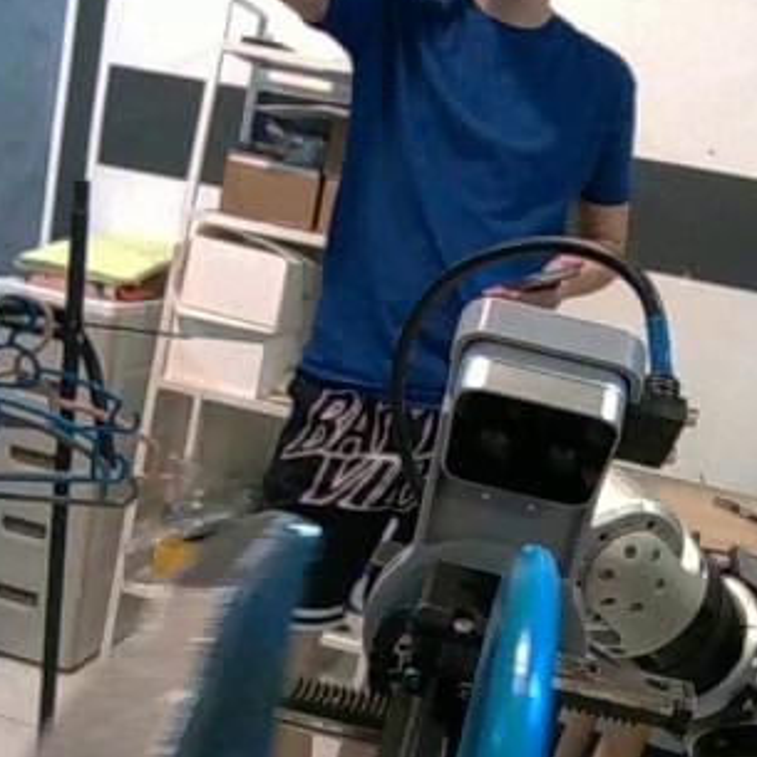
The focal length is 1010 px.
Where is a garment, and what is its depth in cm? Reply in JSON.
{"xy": [487, 122], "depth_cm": 116.9}
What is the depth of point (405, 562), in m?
0.29
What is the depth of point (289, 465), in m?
1.26
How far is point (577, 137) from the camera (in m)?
1.20
